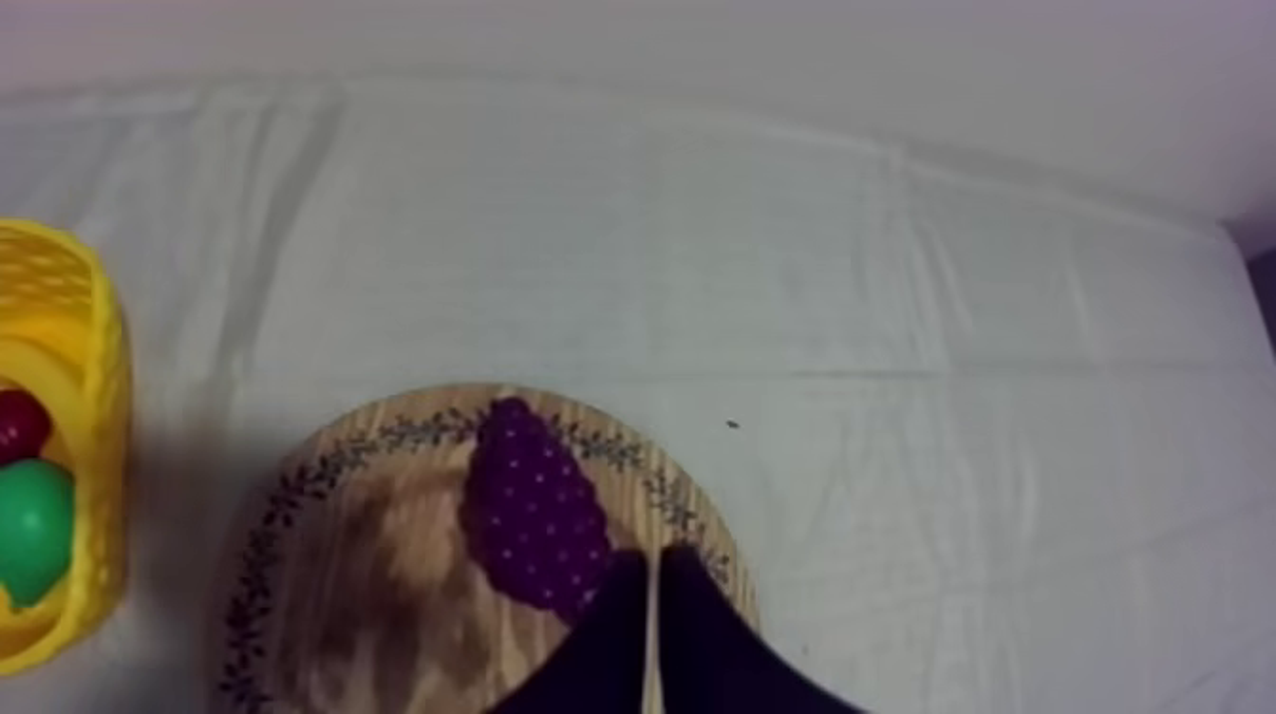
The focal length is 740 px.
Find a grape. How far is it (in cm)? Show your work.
Pixel: (534, 504)
Opposite edges: (469, 555), (586, 477)
Size in the image = √((586 - 469)² + (555 - 477)²) = 141 px
Actual size ≈ 8.8 cm
Distance from the camera = focal length × actual size / size in the image = 740 × 8.8 / 141 = 46.2 cm
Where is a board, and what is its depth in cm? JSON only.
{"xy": [361, 589], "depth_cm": 40.5}
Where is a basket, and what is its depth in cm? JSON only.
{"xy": [97, 363], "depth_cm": 29.2}
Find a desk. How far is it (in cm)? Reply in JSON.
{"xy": [914, 285], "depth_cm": 59.3}
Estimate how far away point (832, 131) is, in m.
0.63
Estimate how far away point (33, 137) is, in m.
0.41
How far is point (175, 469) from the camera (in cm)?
38.7
